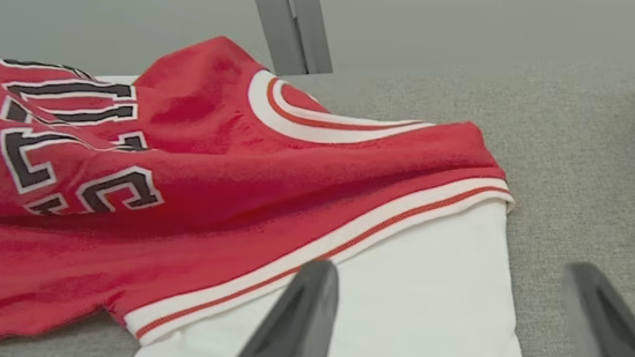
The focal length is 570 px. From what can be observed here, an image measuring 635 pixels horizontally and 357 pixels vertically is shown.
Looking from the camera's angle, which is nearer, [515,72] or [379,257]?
[379,257]

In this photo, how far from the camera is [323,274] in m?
0.10

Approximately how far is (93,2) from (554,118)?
631mm

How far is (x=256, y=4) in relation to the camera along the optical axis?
739mm

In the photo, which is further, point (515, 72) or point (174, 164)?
point (515, 72)

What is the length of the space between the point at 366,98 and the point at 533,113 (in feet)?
0.36

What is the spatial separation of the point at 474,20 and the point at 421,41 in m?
0.07

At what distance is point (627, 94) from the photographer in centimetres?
33.5

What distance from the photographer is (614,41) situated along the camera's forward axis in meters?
0.68

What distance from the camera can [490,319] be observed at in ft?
0.65

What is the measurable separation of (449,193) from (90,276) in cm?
15.1

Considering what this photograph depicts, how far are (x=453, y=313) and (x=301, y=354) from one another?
0.437 ft

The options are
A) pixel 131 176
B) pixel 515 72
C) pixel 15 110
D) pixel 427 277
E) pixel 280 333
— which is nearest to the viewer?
pixel 280 333

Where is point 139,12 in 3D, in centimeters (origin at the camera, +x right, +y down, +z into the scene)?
(-21.2, -20.1, 76.8)

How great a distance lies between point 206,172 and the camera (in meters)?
0.25

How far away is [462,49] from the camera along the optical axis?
28.51 inches

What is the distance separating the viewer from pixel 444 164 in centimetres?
25.6

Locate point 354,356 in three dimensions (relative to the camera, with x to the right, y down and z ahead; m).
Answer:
(0.012, 0.062, 0.198)

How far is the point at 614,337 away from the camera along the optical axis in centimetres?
7.8

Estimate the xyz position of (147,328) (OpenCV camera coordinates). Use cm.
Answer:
(-6.1, 5.5, 21.8)

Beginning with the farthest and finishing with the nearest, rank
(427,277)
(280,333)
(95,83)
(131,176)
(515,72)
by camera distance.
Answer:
(515,72), (95,83), (131,176), (427,277), (280,333)

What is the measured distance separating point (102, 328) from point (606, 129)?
264 mm

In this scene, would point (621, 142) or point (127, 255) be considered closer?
point (127, 255)
